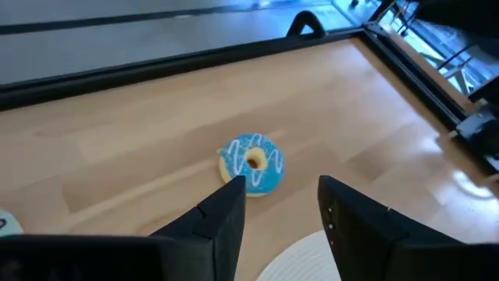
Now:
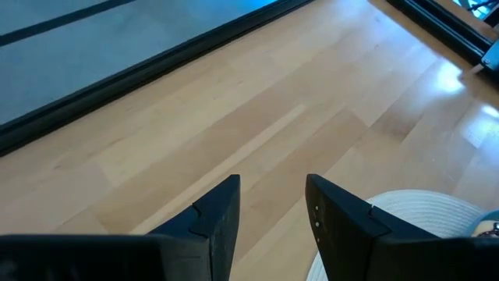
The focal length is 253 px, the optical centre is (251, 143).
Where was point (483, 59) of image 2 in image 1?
[458, 127]
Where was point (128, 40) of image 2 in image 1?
[144, 51]
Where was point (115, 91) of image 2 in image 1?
[112, 80]
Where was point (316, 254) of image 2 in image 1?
[265, 270]
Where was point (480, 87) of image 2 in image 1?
[454, 152]
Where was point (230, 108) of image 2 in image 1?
[215, 119]
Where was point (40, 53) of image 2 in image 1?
[58, 45]
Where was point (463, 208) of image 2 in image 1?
hidden
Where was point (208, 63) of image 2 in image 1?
[205, 76]
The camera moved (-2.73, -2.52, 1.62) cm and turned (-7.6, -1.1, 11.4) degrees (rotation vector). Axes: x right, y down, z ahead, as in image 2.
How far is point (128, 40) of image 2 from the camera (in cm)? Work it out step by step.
Same point in image 1: (144, 51)
Lens distortion: small
With the camera's turn undone = (144, 51) rotated by (7.6, 1.1, -11.4) degrees = (124, 36)
Disparity in x = 124 - 128 = -4 px, too small to triangulate
Depth by eye ~ 144.8 cm
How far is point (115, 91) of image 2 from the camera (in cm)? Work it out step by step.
Same point in image 1: (112, 80)
Lens distortion: small
With the camera's turn undone = (112, 80) rotated by (7.6, 1.1, -11.4) degrees = (100, 74)
Disparity in y = 74 - 91 = -17 px
Pixels from centre = 74 - 143 = -69 px
Depth = (focal length * move down - pixels from centre * move ahead) / disparity = (253 * (-2.52) - (-69) * 1.62) / (-17) = (-637.56 - (-111.78)) / (-17) = -525.78 / (-17) = 30.9 cm
